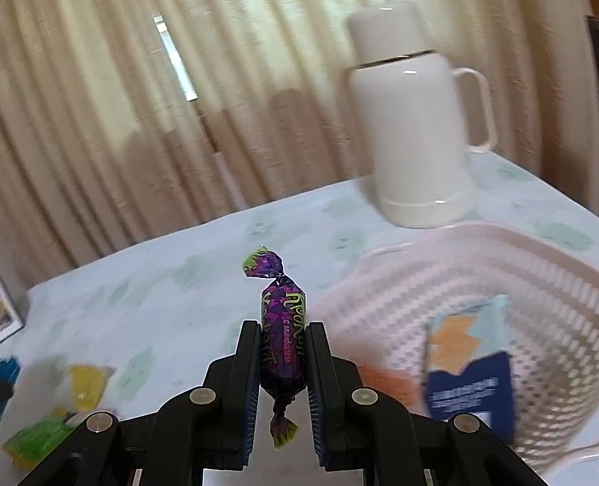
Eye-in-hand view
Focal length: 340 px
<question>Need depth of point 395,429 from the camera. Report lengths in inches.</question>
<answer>Around 2.6 in.</answer>
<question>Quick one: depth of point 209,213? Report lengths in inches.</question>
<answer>It's roughly 37.7 in from the lens.</answer>
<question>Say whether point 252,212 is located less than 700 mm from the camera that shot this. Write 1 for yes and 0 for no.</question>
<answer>1</answer>
